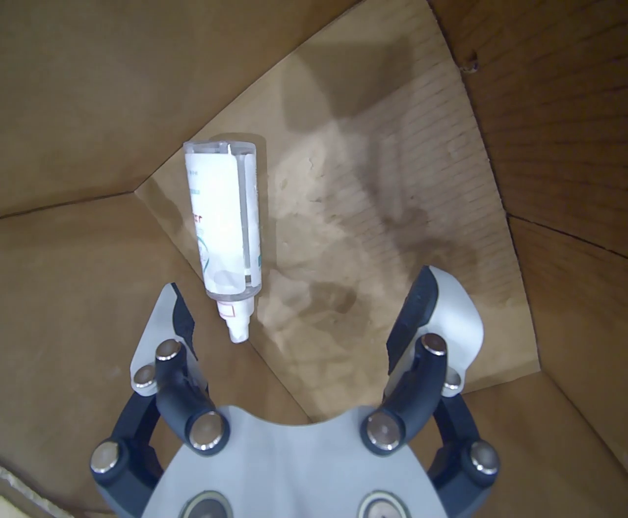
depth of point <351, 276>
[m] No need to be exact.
0.18
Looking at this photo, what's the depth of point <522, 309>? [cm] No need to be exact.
17
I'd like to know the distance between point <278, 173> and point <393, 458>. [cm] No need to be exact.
15
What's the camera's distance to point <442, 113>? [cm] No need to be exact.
13
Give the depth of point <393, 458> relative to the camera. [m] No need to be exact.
0.05
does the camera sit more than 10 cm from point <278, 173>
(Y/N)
Y.
